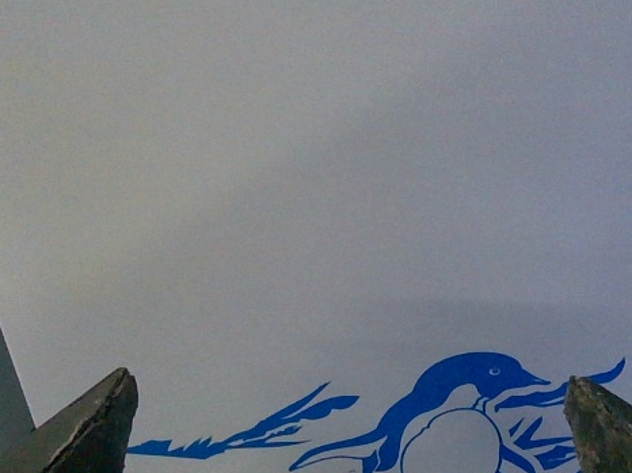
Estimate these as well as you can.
Input: Give me the in-plane correction for aiming the gripper at the penguin graphic.
Output: 4.9 centimeters to the right and 11.2 centimeters down.
Input: Suppose you drive the end effector forward by 5 centimeters. Would you still come up short of the penguin graphic? Answer yes or no.
Output: Yes.
